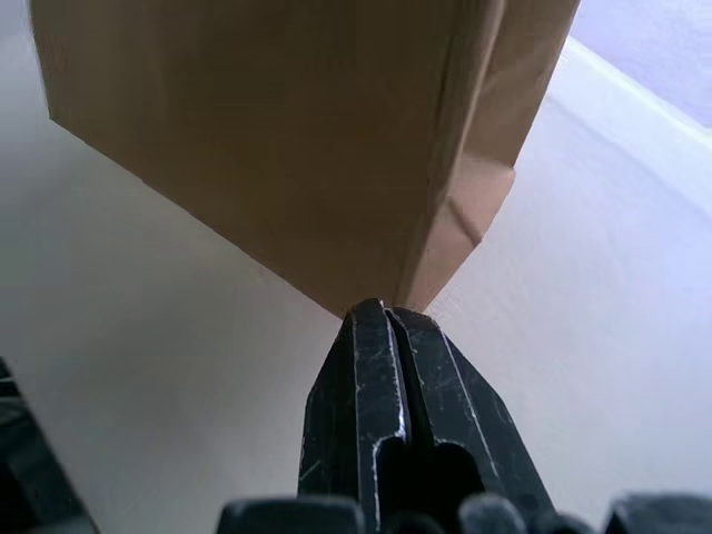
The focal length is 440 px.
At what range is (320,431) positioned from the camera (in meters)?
0.061

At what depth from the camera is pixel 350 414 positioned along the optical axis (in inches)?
2.38

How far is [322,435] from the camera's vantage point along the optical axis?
0.198 ft

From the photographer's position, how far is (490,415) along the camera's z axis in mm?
63

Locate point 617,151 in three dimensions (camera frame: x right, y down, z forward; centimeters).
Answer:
(15.3, -6.5, 24.7)

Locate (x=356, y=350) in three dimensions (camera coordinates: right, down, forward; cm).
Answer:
(0.1, 1.4, 7.1)

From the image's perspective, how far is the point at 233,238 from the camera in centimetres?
16.1

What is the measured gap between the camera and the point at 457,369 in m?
0.069

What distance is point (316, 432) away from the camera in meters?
0.061

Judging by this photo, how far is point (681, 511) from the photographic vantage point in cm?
4.8

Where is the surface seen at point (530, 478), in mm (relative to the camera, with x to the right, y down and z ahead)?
(24, 28, 58)

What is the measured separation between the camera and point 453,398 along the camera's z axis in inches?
2.50
